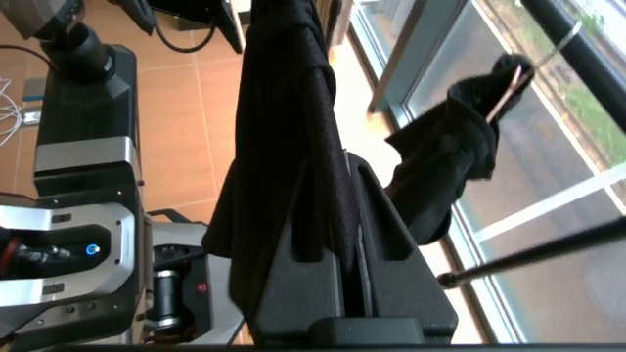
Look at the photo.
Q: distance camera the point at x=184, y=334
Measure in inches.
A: 40.4 in
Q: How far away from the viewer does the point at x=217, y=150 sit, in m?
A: 1.507 m
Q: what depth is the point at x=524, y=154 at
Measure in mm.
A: 1052 mm
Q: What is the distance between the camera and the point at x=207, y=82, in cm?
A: 166.5 cm
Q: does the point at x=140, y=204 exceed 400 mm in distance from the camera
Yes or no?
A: yes
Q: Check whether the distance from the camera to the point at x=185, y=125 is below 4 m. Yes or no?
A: yes
